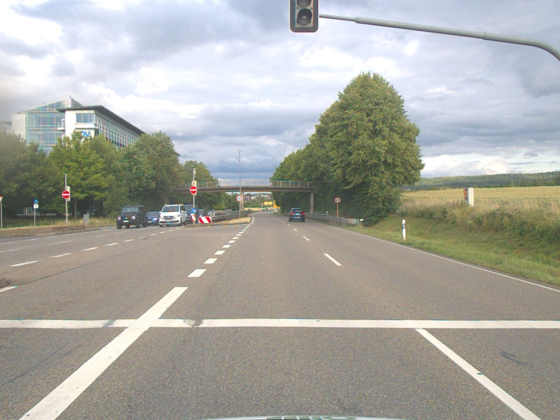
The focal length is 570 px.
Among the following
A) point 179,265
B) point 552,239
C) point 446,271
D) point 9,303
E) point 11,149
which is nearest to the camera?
point 9,303

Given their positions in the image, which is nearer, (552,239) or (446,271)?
(446,271)

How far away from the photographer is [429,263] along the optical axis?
53.2ft

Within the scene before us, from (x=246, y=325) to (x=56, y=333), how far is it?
2.35 metres

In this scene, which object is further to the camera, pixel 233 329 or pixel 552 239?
pixel 552 239

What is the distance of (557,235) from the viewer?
20.4 metres

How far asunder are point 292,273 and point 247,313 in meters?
5.04

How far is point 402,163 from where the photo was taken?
50111 millimetres

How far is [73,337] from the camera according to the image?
22.4 feet

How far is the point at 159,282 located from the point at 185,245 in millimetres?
11541

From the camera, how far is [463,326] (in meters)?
7.45

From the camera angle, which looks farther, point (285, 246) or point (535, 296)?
point (285, 246)

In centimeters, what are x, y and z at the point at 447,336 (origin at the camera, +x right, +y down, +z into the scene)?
(204, 147, 688)

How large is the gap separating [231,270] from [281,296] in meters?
4.28

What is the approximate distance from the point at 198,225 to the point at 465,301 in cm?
3610

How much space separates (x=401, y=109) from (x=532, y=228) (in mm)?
33683

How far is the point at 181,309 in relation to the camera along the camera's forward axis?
27.9 feet

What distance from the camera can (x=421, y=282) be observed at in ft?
38.5

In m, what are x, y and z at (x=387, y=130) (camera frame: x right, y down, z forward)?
(9.75, -6.87, 51.12)

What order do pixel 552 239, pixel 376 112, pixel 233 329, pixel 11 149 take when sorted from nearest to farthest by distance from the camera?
pixel 233 329
pixel 552 239
pixel 376 112
pixel 11 149

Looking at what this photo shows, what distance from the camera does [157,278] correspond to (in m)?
12.5

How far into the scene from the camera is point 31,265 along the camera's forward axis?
15.7 meters

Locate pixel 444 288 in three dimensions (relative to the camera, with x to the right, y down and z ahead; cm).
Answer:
(316, 145, 1088)
